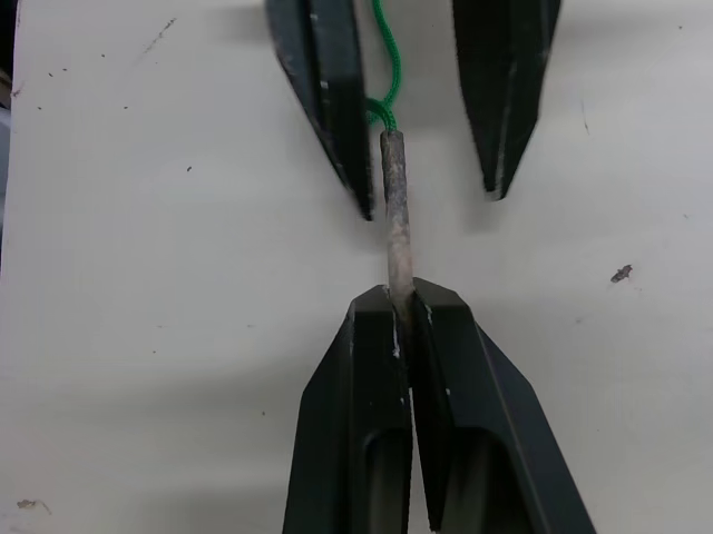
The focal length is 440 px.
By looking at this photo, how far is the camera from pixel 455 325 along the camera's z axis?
73 millimetres

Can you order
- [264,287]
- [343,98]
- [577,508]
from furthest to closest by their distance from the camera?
[264,287] > [343,98] > [577,508]

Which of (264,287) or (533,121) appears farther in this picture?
(264,287)

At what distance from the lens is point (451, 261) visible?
0.118 m

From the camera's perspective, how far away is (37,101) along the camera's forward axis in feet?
0.429

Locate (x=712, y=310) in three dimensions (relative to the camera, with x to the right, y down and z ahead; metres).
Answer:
(0.098, 0.013, 0.119)

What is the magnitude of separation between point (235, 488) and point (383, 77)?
116mm

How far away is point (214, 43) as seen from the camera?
0.137 metres

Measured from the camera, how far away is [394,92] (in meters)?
0.123

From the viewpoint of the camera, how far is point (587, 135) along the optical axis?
0.425 feet

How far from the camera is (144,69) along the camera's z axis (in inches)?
5.30

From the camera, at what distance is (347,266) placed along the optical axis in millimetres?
117

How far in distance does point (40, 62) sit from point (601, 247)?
17.7cm

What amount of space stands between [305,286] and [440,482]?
64 millimetres

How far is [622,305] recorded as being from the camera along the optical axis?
4.66 inches

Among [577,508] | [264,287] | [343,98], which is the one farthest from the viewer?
[264,287]

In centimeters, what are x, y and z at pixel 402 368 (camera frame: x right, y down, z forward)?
(0.7, 1.6, 6.6)

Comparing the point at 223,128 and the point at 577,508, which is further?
the point at 223,128

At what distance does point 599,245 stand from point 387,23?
0.295 ft

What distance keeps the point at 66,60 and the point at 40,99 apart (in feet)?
0.050

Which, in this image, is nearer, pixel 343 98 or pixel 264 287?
pixel 343 98

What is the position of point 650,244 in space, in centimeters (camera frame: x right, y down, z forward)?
(8.4, -0.6, 12.3)

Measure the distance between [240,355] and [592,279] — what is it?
3.82 inches
